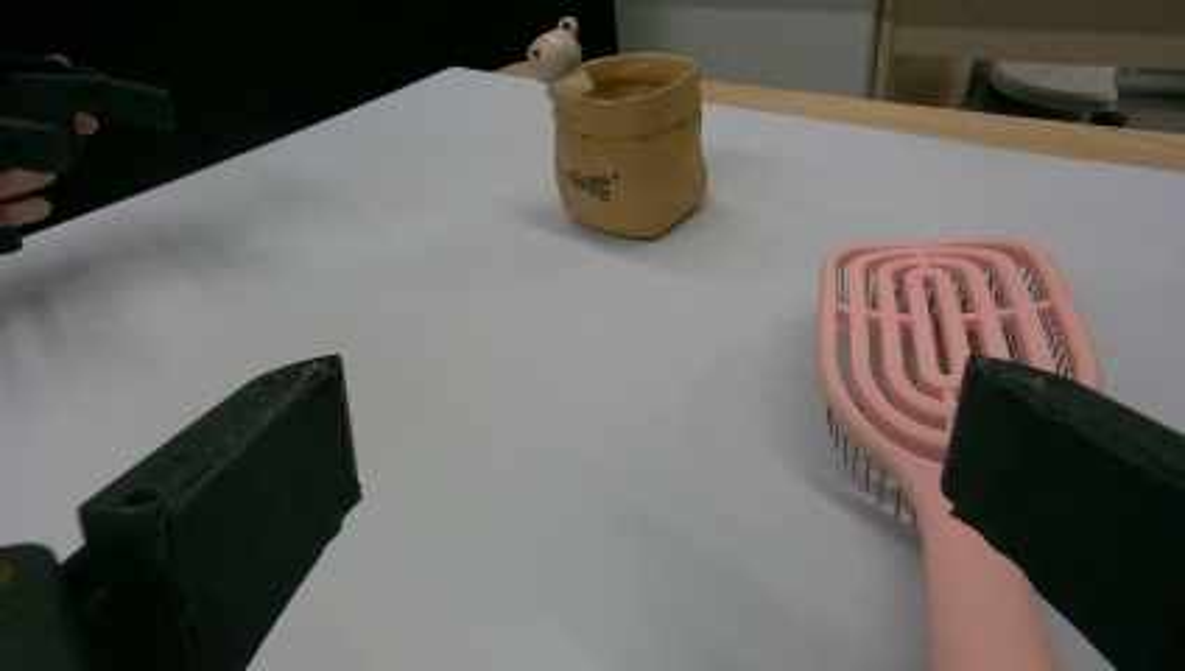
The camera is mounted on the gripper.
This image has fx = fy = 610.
Up or down in the image: which way must the pink vented hairbrush move to reach the small tan cup?
Up
Which side of the small tan cup is the pink vented hairbrush on in the image, left or right?
Right
Does the width of the small tan cup exceed 1.7 in? Reply YES or NO.
YES
Okay, so there's the small tan cup. Is the pink vented hairbrush closer to the camera than that, or farther?
Closer
